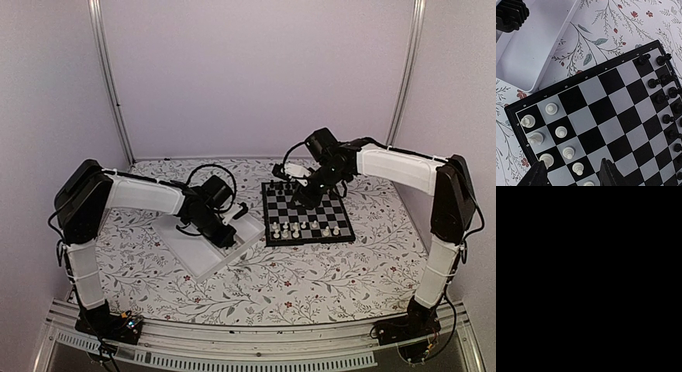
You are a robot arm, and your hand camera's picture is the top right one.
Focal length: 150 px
Operator: How far to go forward till I'm level with the black chessmen at pixel (680,106)? Use a full sentence.
Robot: Ignoring sideways offset, the black chessmen at pixel (680,106) is ahead of the fingertips along the gripper's pointing direction by 117 mm.
Operator: Is the black chessmen at pixel (680,106) left or right of the robot hand? Use a full sentence.
Robot: The side of the gripper that the black chessmen at pixel (680,106) is on is the right.
